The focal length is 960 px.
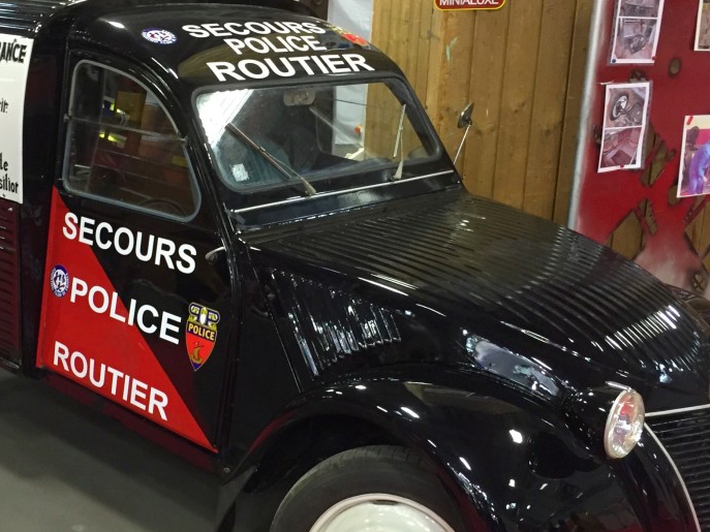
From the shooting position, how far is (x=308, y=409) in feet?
8.55

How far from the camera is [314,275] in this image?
111 inches

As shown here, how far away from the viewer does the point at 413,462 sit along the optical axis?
2505 mm

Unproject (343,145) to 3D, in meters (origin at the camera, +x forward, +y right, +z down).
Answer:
(3.60, -0.05, -0.45)

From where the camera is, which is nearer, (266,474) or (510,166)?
(266,474)

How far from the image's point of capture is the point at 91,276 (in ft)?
10.7

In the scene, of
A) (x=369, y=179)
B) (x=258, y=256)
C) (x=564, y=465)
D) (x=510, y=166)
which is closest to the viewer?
(x=564, y=465)

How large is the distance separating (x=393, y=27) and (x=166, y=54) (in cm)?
197

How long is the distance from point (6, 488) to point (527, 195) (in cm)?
275

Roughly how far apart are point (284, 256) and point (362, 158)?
0.81 metres

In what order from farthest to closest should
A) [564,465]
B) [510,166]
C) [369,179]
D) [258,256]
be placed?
[510,166] > [369,179] > [258,256] > [564,465]

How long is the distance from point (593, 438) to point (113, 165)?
1.81 m

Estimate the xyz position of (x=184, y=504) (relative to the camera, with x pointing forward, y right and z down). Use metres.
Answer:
(3.55, -0.64, 0.90)

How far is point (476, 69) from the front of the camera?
4.47 metres

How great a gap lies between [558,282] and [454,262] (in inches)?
12.3

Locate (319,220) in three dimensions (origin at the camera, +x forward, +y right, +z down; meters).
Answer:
(3.14, -0.12, -0.15)

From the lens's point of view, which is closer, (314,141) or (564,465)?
(564,465)

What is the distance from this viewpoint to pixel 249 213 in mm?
2968

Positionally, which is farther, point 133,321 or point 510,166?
point 510,166

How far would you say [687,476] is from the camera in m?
2.56

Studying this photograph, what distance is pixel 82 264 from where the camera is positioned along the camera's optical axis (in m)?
3.29

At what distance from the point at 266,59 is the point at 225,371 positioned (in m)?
1.08

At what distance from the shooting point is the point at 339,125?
360 centimetres
